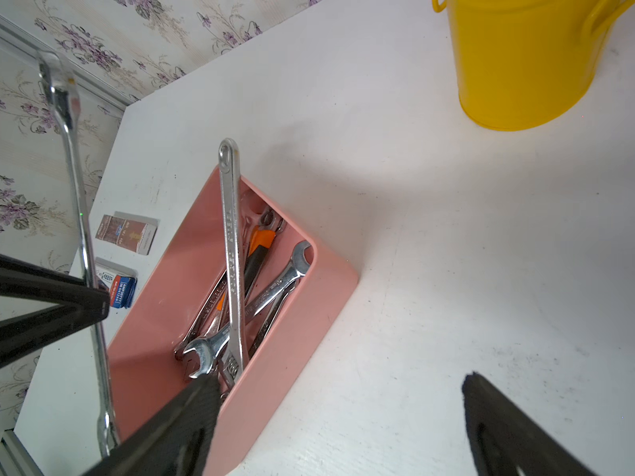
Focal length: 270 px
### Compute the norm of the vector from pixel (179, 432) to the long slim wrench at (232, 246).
Looks like 186 millimetres.

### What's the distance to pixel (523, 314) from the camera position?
Roughly 172 millimetres.

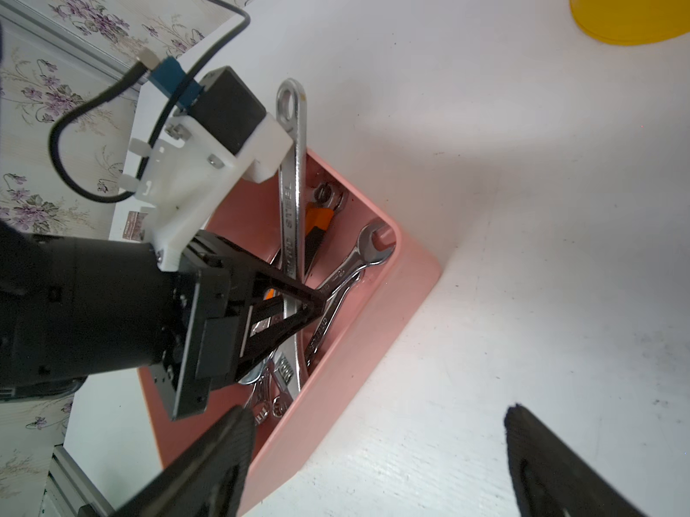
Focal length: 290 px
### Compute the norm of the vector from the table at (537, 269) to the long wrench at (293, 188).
Looks like 160 millimetres.

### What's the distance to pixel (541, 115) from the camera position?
Roughly 181 millimetres.

